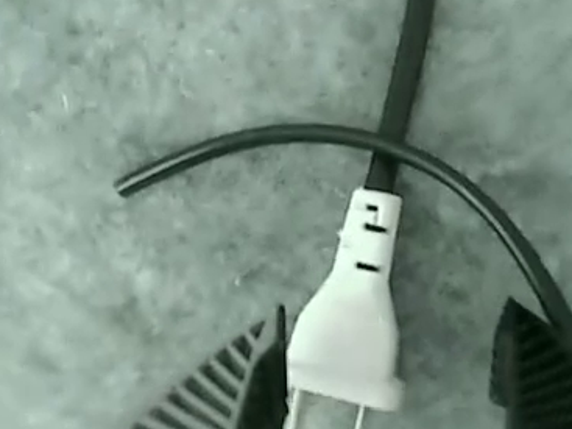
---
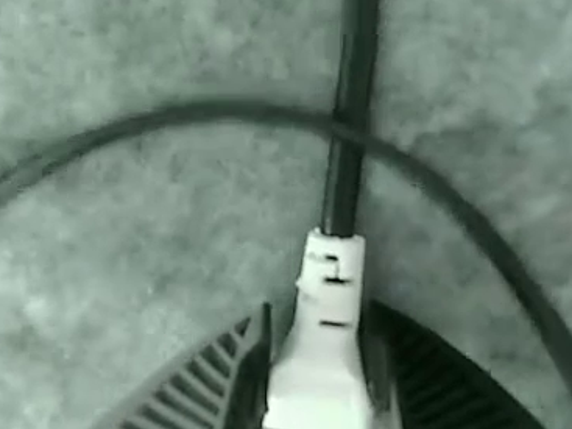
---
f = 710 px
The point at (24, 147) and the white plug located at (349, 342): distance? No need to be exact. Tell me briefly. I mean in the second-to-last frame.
It comes to 3 in.
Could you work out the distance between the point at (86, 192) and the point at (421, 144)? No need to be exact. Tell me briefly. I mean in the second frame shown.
2 in or so.
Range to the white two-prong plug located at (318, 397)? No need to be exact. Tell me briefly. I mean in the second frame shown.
The camera is 4 in from the white two-prong plug located at (318, 397).
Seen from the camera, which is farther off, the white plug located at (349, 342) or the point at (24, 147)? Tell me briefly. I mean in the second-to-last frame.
The point at (24, 147) lies farther out.
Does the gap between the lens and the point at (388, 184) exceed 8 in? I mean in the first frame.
no
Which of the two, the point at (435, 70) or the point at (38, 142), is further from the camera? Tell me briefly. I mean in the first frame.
It would be the point at (38, 142).
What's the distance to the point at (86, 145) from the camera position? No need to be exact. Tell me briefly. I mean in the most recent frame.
It's 4 in away.
